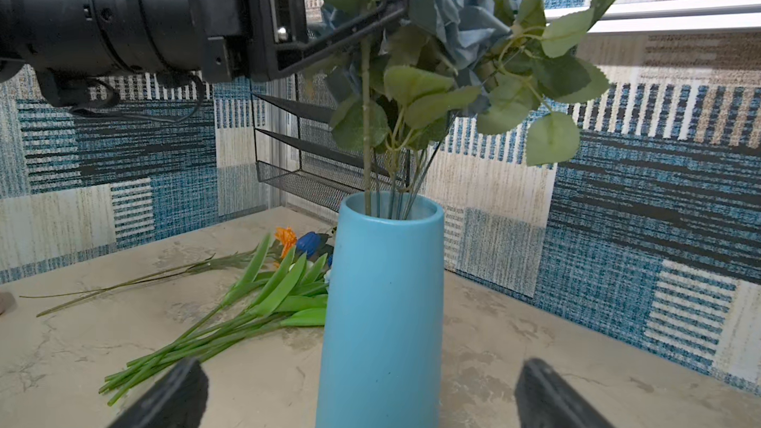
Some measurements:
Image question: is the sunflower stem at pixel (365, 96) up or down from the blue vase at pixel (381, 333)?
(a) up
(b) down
(a) up
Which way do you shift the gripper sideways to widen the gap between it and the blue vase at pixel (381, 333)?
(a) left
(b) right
(a) left
